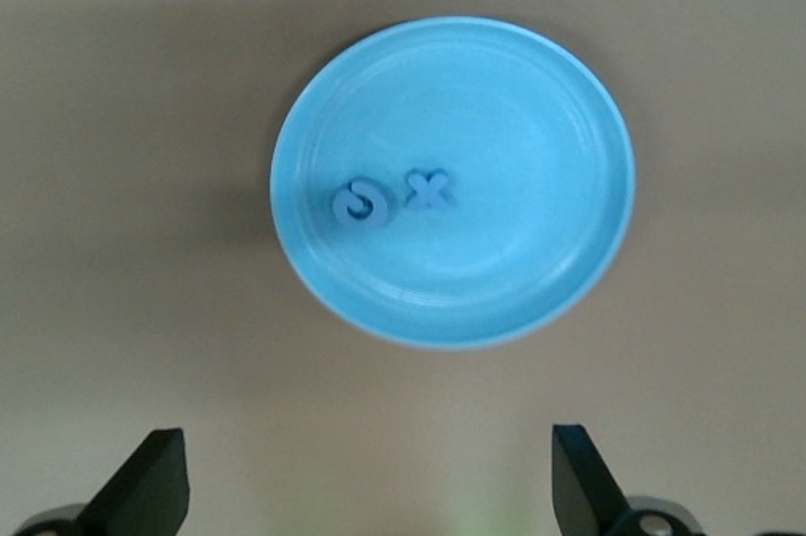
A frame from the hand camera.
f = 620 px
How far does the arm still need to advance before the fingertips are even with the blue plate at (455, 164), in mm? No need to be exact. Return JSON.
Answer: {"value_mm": 194}
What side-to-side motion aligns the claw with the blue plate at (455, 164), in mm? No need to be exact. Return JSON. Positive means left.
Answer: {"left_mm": -38}
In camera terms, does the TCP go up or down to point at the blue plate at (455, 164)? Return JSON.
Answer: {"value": "up"}
